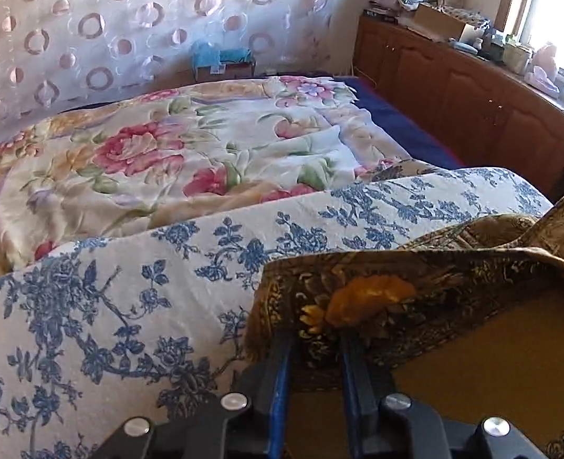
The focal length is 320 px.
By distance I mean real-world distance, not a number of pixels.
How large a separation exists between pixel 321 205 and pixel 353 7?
204.3 cm

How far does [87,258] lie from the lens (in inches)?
7.19

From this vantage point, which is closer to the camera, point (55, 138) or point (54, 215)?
point (54, 215)

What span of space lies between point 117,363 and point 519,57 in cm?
179.4

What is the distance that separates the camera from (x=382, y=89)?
5.847ft

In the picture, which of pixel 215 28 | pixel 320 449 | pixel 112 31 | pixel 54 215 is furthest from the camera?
pixel 215 28

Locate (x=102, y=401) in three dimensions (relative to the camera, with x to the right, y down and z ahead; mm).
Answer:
(-90, 79, 122)

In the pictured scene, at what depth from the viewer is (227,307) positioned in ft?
0.544

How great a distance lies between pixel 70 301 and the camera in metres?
0.160

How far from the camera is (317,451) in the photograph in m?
0.104

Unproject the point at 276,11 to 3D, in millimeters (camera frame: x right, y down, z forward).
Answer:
(-68, -1249, 1548)

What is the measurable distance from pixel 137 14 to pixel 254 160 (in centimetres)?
131.8

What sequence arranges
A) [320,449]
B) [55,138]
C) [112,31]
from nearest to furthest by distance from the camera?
[320,449], [55,138], [112,31]

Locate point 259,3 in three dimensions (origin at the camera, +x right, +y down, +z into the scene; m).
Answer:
(-0.166, -1.272, 1.491)

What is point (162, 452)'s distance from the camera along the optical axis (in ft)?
0.195

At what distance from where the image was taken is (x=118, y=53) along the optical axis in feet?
4.569

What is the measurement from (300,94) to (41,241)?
0.929m

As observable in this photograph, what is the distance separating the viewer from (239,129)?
893 mm

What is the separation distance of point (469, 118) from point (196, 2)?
1.507 m

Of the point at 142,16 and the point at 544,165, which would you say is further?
the point at 142,16

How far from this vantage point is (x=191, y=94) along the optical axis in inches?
40.44

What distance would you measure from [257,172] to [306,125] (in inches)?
11.88

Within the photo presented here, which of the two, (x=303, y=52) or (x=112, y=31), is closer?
(x=112, y=31)
